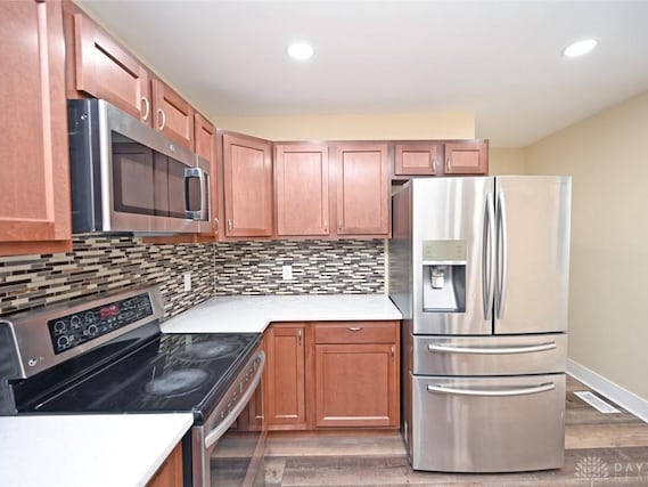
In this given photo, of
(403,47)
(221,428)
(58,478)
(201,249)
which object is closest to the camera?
(58,478)

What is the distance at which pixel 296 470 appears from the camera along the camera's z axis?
1867mm

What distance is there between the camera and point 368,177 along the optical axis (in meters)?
2.40

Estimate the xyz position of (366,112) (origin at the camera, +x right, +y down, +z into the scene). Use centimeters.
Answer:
(36, -110, 252)

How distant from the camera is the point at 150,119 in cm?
127

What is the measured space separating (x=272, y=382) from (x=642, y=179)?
3.11 m

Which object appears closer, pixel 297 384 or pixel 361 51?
pixel 361 51

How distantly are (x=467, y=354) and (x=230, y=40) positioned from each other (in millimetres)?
2171

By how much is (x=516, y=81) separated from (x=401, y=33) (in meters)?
1.04

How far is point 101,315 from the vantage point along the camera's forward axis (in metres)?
1.30

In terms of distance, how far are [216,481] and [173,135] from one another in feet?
4.65

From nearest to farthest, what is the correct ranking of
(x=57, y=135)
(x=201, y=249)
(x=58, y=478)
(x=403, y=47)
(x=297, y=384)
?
(x=58, y=478)
(x=57, y=135)
(x=403, y=47)
(x=297, y=384)
(x=201, y=249)

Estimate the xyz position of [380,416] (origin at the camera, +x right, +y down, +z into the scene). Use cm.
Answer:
(39, 118, 205)

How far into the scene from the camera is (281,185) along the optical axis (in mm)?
2418

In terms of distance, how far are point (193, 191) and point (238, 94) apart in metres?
1.17

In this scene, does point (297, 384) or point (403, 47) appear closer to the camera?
point (403, 47)

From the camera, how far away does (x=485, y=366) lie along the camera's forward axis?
172 cm

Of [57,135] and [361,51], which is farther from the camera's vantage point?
[361,51]

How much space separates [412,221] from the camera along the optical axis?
1.77 m

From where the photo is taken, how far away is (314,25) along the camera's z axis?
1.49m

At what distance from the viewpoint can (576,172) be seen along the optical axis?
2818 mm

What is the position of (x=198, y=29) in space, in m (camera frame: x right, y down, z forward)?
(-0.62, -1.07, 1.54)

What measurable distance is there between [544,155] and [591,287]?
1523 millimetres
